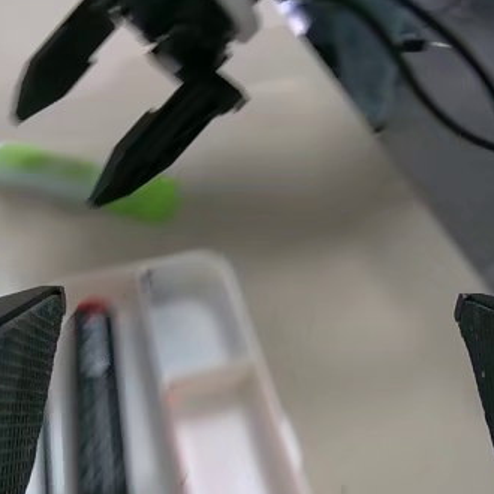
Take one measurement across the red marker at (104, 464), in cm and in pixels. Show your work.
True size ≈ 1.6 cm
Opposite edges: (78, 467), (124, 463)
Size in the image = √((124 - 78)² + (467 - 463)²) = 46 px
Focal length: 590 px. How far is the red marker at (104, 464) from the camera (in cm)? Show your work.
Depth = focal length · true size / size in the image = 590 · 1.6 / 46 = 20.5 cm
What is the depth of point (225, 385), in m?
0.247
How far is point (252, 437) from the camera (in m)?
0.233
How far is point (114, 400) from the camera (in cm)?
22.8
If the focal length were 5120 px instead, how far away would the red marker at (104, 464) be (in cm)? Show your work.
Depth = focal length · true size / size in the image = 5120 · 1.6 / 46 = 178.1 cm
